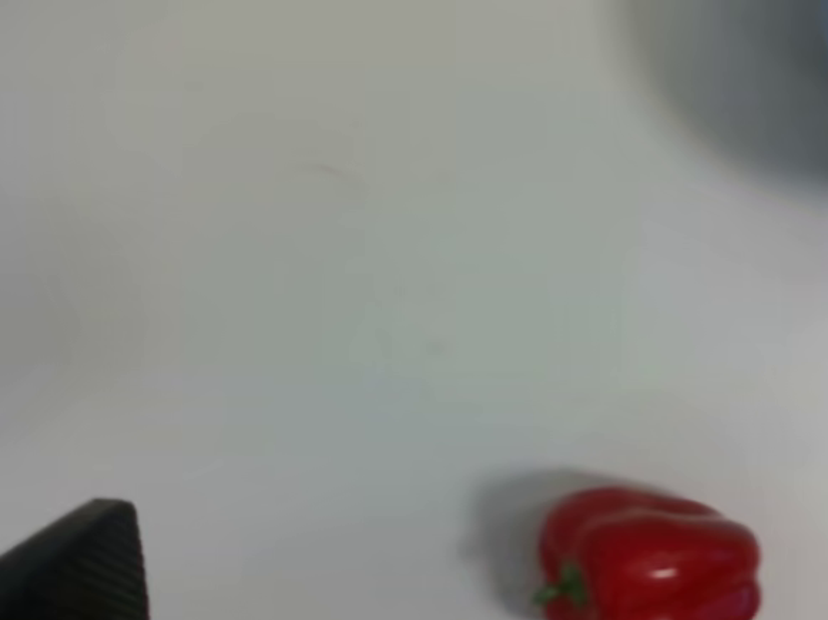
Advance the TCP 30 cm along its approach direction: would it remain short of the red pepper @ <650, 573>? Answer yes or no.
No
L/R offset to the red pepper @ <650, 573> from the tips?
2.6 in to the right, approximately.
